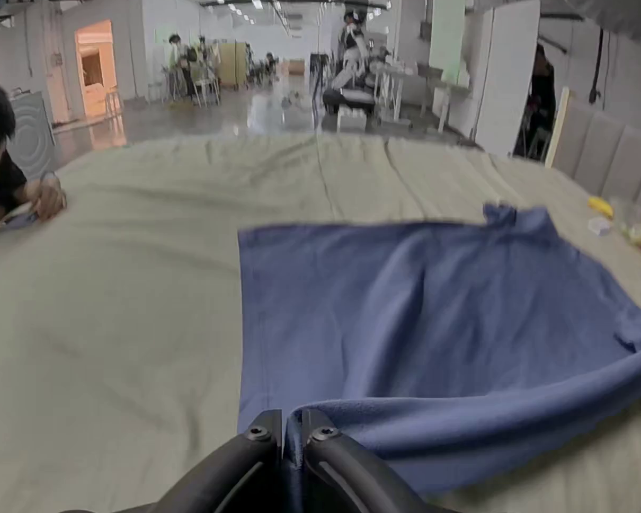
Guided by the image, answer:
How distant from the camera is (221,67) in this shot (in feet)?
18.435

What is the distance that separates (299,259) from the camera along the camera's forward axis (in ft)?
1.267

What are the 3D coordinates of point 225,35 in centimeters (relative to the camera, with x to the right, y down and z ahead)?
(-193.2, -494.0, 531.3)

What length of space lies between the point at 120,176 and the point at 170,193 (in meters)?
0.242

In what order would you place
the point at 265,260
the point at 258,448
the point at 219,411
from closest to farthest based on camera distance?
the point at 258,448
the point at 219,411
the point at 265,260

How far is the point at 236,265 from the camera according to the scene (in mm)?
369

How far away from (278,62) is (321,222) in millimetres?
6822

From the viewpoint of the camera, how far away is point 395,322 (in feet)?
0.971

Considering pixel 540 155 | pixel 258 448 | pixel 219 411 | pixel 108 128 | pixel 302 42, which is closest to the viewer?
pixel 258 448

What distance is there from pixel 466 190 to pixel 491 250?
28.8cm

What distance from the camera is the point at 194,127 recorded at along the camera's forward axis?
3.489m

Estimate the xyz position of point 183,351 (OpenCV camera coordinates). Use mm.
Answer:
(-130, 90, 258)

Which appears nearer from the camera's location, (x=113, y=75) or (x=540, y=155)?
(x=540, y=155)

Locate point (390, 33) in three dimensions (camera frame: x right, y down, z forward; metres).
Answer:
(1.426, -4.257, 4.713)

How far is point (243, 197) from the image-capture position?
53.0cm

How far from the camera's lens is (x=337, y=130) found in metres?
3.290

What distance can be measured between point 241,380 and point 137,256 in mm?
255

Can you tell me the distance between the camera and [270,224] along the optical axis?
0.448 m

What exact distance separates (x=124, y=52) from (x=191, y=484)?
7683mm

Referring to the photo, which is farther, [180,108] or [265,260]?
[180,108]

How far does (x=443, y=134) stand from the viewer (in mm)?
3630

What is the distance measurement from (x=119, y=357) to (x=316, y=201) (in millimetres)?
398

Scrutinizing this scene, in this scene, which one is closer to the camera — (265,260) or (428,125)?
(265,260)
